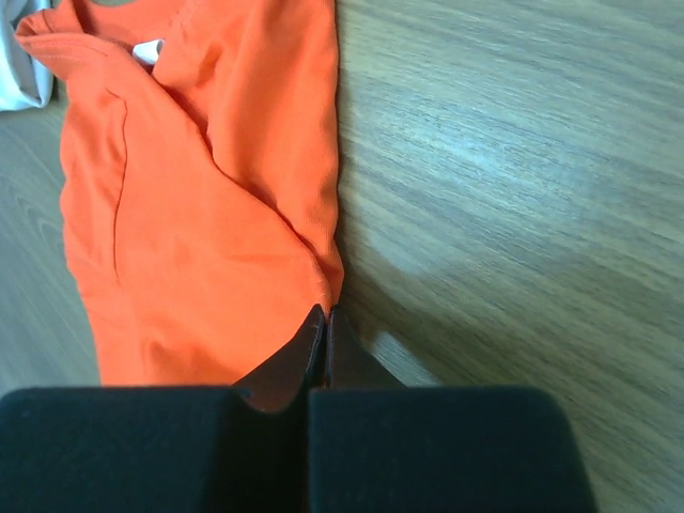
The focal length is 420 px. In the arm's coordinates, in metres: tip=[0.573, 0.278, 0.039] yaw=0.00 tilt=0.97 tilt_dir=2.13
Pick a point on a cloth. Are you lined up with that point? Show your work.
Cloth: at (25, 77)
Where the gripper would land if lowered straight down: (354, 306)
Offset right in the picture: about -0.259 m
Offset up in the picture: about 0.132 m
Picture right, in the arm's axes = (cos(yaw), sin(yaw)) = (cos(0.00), sin(0.00)) = (1.000, 0.000)
Picture up, in the arm's axes = (-sin(yaw), cos(yaw)) = (0.000, 1.000)
Move = offset right * picture right + offset up * picture up = -0.259 * (1.000, 0.000) + 0.132 * (0.000, 1.000) = (-0.259, 0.132) m
New position = tip + move = (0.573, 0.278) + (-0.259, 0.132) = (0.314, 0.410) m
Distance to move = sqrt((-0.259)^2 + 0.132^2) = 0.291 m
Lined up (within 0.02 m)? 0.291 >= 0.02, so no
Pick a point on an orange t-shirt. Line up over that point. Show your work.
Orange t-shirt: at (200, 155)
Where the gripper would land if lowered straight down: (354, 306)
Offset right in the picture: about -0.068 m
Offset up in the picture: about 0.061 m
Picture right, in the arm's axes = (cos(yaw), sin(yaw)) = (cos(0.00), sin(0.00)) = (1.000, 0.000)
Picture up, in the arm's axes = (-sin(yaw), cos(yaw)) = (0.000, 1.000)
Move = offset right * picture right + offset up * picture up = -0.068 * (1.000, 0.000) + 0.061 * (0.000, 1.000) = (-0.068, 0.061) m
New position = tip + move = (0.573, 0.278) + (-0.068, 0.061) = (0.505, 0.339) m
Distance to move = sqrt((-0.068)^2 + 0.061^2) = 0.091 m
Lined up already (within 0.02 m)? 0.091 >= 0.02, so no
